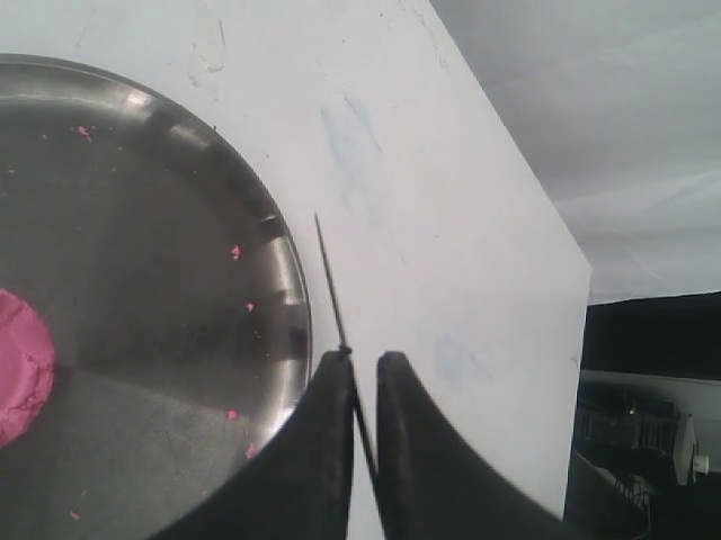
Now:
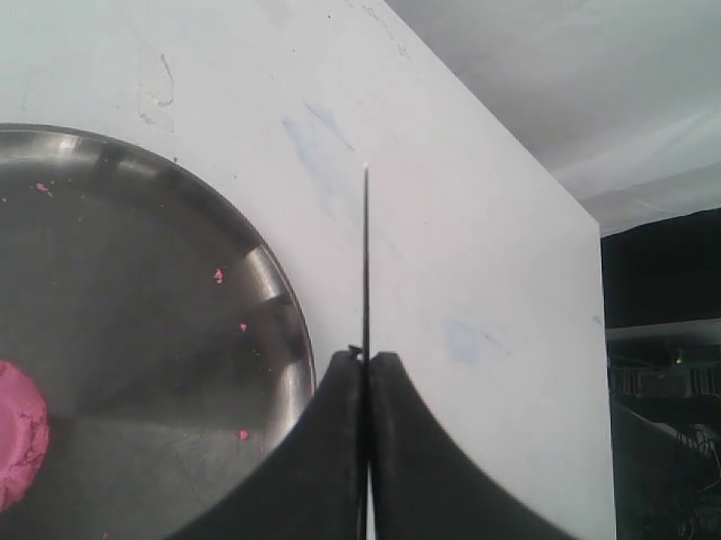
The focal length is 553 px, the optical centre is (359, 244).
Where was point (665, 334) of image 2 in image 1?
[624, 384]
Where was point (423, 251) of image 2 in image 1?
[428, 263]
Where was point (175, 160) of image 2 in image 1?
[214, 128]
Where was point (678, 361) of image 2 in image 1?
[631, 412]
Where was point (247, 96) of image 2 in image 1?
[292, 77]
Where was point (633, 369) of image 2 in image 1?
[587, 412]
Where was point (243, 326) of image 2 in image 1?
[250, 306]
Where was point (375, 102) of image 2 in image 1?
[409, 108]
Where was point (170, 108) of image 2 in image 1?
[218, 75]
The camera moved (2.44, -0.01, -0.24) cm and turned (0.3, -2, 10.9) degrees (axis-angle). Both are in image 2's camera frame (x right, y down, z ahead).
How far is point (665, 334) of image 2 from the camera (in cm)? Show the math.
In image 1: (624, 384)
Lens distortion: small
With the camera's turn undone = (624, 384) rotated by (-0.3, 2, -10.9) degrees = (671, 334)
Disparity in x = 671 − 665 = 6 px, too small to triangulate
Depth ≈ 211.2 cm
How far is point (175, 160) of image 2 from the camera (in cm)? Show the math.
In image 1: (214, 128)
Lens distortion: small
With the camera's turn undone = (214, 128) rotated by (-0.3, 2, -10.9) degrees = (216, 159)
Disparity in x = 216 − 175 = 41 px
Pixels from centre = 216 − 359 = -143 px
Depth = (focal length × move right − pixels from centre × move ahead) ÷ disparity = (553 × 2.44 − (-143) × (-0.24)) ÷ 41 = (1349.32 − 34.32) ÷ 41 = 1315 ÷ 41 = 32.1 cm
